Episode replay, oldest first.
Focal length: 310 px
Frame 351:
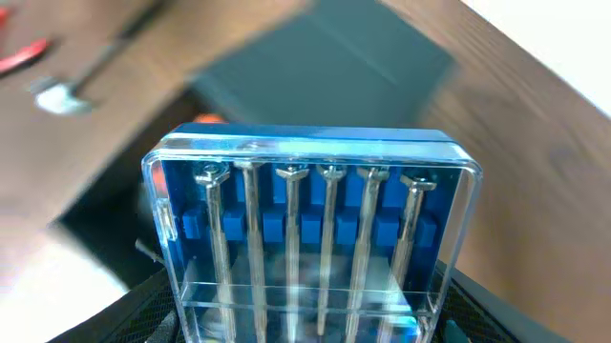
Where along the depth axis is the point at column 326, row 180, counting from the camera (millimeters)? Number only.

64

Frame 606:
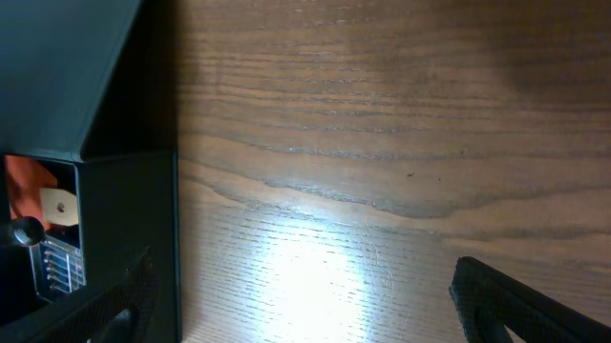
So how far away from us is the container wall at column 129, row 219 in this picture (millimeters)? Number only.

219

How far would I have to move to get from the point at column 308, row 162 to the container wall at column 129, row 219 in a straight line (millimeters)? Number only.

134

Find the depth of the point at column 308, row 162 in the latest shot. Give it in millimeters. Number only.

220

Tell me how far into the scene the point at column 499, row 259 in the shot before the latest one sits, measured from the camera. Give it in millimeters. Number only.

351

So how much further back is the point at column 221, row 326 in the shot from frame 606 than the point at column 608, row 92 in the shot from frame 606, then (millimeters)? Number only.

104

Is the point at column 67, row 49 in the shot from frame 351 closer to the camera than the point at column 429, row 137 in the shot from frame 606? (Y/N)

N.

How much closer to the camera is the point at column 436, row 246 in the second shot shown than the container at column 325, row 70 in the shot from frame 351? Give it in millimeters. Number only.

166

